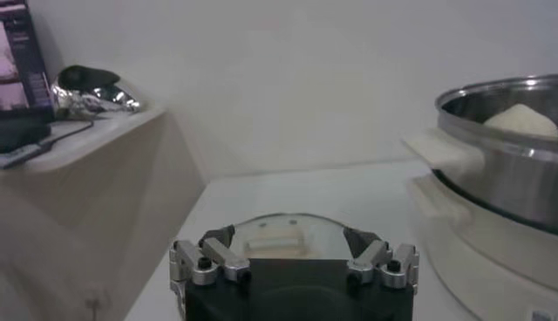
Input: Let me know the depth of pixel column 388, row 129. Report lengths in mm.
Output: About 666 mm.
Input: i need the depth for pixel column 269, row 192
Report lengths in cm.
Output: Close to 63.2 cm.
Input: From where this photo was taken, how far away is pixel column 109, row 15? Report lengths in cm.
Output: 62.2 cm from the camera.
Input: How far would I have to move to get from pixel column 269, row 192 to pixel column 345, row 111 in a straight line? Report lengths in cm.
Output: Looks like 25.3 cm.
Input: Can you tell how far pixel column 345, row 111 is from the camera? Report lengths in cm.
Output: Its depth is about 65.9 cm.
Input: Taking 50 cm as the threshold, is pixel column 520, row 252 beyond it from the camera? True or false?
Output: false
